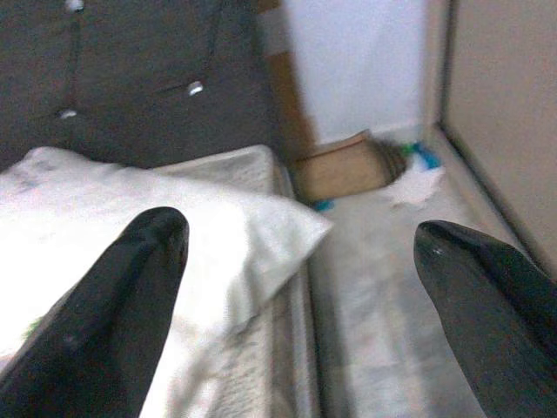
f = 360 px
Input: Guess how far the point at (112, 192) is from the lens. (Unit: centimeters) Number only.
Output: 48.2
Input: Is the point at (292, 392) in front of the point at (246, 177), as seen from the camera?
Output: yes
Input: Quick one: depth of the point at (134, 203) in centimeters? Number only.
Output: 45.3
Input: What is the depth value of the point at (39, 194) in centimeters? Number only.
Output: 51.8
Input: Looking at this photo, what's the depth of the point at (242, 324) in centimeters? Number only.
Output: 47.4
